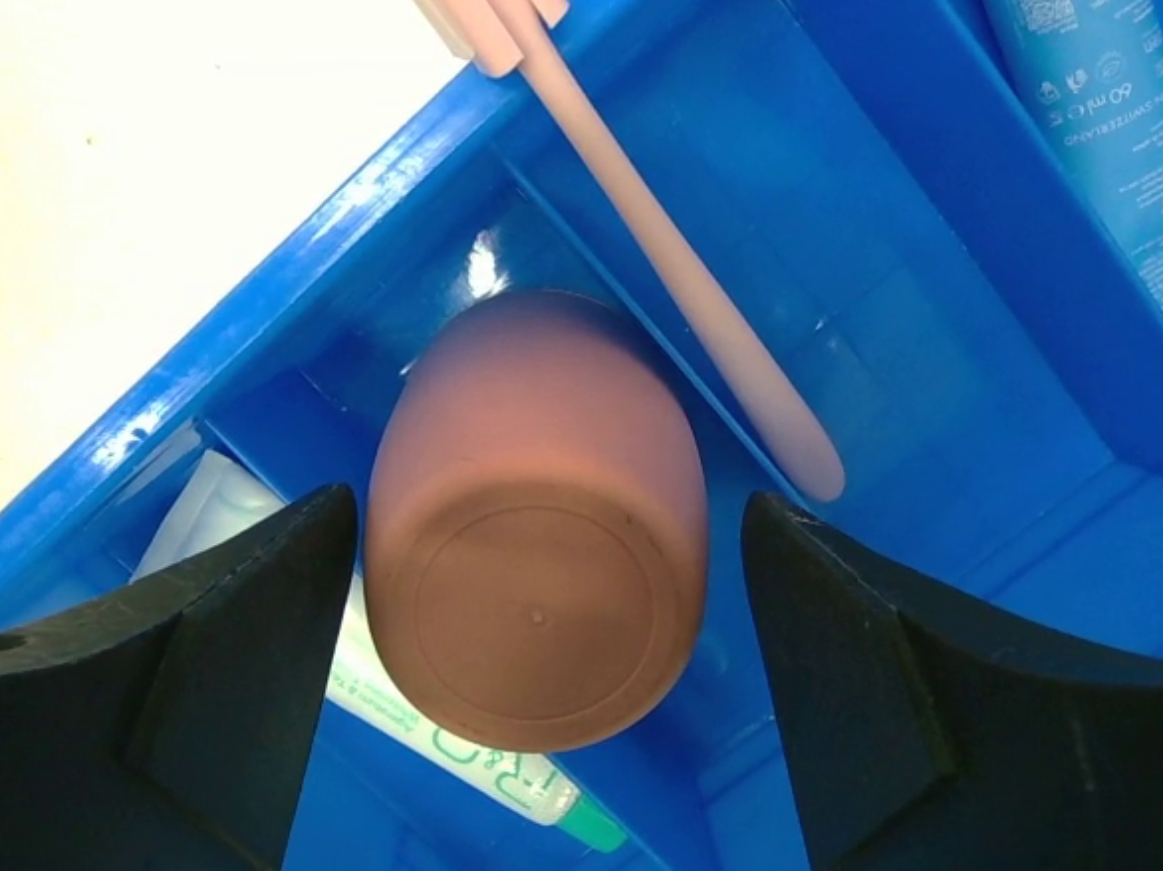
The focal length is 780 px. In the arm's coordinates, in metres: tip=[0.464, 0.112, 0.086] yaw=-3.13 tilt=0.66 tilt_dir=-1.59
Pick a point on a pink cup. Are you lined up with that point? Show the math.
Pink cup: at (536, 568)
Going straight down, the gripper lands at: (546, 506)
Error right in the picture ≈ -0.002 m
Error up in the picture ≈ 0.001 m
Picture right, in the arm's axes = (cos(yaw), sin(yaw)) = (cos(-3.13), sin(-3.13)) = (-1.000, -0.012)
Picture up, in the arm's axes = (-sin(yaw), cos(yaw)) = (0.012, -1.000)
Move = error right · picture right + error up · picture up = -0.002 · (-1.000, -0.012) + 0.001 · (0.012, -1.000) = (0.002, -0.001) m
New position = tip + move = (0.464, 0.112) + (0.002, -0.001) = (0.466, 0.111) m
Length of the move = √(0.002² + (-0.001)²) = 0.002 m
Lined up (within 0.02 m)? 0.002 < 0.02, so yes
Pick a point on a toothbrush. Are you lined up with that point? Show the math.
Toothbrush: at (685, 272)
Going straight down, the gripper lands at: (546, 506)
Error right in the picture ≈ 0.028 m
Error up in the picture ≈ 0.044 m
Picture right, in the arm's axes = (cos(yaw), sin(yaw)) = (cos(-3.13), sin(-3.13)) = (-1.000, -0.012)
Picture up, in the arm's axes = (-sin(yaw), cos(yaw)) = (0.012, -1.000)
Move = error right · picture right + error up · picture up = 0.028 · (-1.000, -0.012) + 0.044 · (0.012, -1.000) = (-0.027, -0.044) m
New position = tip + move = (0.464, 0.112) + (-0.027, -0.044) = (0.437, 0.068) m
Length of the move = √((-0.027)² + (-0.044)²) = 0.052 m
Lined up (within 0.02 m)? 0.052 ≥ 0.02, so no
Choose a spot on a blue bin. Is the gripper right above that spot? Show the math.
Blue bin: at (290, 330)
Going straight down, the gripper lands at: (546, 506)
Error right in the picture ≈ -0.049 m
Error up in the picture ≈ 0.034 m
Picture right, in the arm's axes = (cos(yaw), sin(yaw)) = (cos(-3.13), sin(-3.13)) = (-1.000, -0.012)
Picture up, in the arm's axes = (-sin(yaw), cos(yaw)) = (0.012, -1.000)
Move = error right · picture right + error up · picture up = -0.049 · (-1.000, -0.012) + 0.034 · (0.012, -1.000) = (0.049, -0.033) m
New position = tip + move = (0.464, 0.112) + (0.049, -0.033) = (0.513, 0.079) m
Length of the move = √(0.049² + (-0.033)²) = 0.059 m
Lined up (within 0.02 m)? 0.059 ≥ 0.02, so no
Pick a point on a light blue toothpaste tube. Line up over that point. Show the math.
Light blue toothpaste tube: at (1092, 76)
Going straight down, the gripper lands at: (546, 506)
Error right in the picture ≈ 0.127 m
Error up in the picture ≈ 0.089 m
Picture right, in the arm's axes = (cos(yaw), sin(yaw)) = (cos(-3.13), sin(-3.13)) = (-1.000, -0.012)
Picture up, in the arm's axes = (-sin(yaw), cos(yaw)) = (0.012, -1.000)
Move = error right · picture right + error up · picture up = 0.127 · (-1.000, -0.012) + 0.089 · (0.012, -1.000) = (-0.126, -0.091) m
New position = tip + move = (0.464, 0.112) + (-0.126, -0.091) = (0.338, 0.021) m
Length of the move = √((-0.126)² + (-0.091)²) = 0.155 m
Lined up to begin with (within 0.02 m)? 0.155 ≥ 0.02, so no
